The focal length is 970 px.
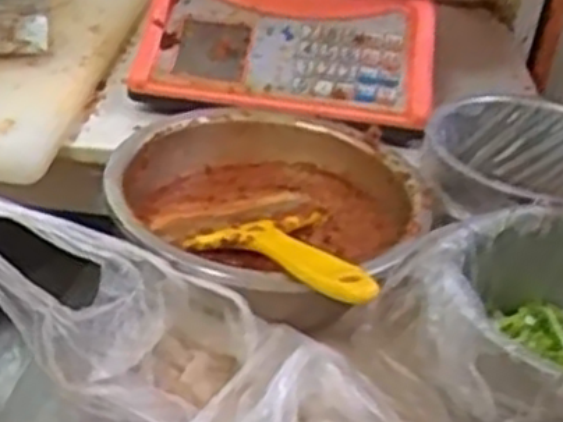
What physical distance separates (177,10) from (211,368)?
34.6 centimetres

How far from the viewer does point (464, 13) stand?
1029mm

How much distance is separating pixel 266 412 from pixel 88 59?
43.5cm

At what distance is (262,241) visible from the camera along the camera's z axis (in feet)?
1.846

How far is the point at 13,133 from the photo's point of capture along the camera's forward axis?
67.9 cm

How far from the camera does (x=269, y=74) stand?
76.3cm

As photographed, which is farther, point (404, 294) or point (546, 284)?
point (546, 284)

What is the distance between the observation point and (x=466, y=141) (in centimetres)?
68.3

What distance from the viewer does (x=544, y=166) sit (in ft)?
2.333

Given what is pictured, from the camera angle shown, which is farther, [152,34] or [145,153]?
[152,34]

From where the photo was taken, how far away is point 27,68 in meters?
0.770

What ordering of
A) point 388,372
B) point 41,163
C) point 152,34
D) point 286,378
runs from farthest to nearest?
point 152,34
point 41,163
point 388,372
point 286,378

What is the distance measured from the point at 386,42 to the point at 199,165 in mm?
196

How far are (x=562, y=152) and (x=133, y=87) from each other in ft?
1.048

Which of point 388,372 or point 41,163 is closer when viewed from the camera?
point 388,372

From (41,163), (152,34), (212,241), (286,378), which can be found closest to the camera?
(286,378)

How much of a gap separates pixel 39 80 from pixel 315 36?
0.218 m

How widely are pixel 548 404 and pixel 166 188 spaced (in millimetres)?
294

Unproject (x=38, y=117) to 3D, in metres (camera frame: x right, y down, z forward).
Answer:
(-0.179, -0.069, 0.705)

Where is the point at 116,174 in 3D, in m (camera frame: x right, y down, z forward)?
(-0.104, -0.023, 0.608)

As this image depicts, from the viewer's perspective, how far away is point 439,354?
501 mm

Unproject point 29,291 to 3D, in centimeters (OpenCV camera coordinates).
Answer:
(-12.5, 4.0, 47.2)

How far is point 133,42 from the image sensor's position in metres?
0.858
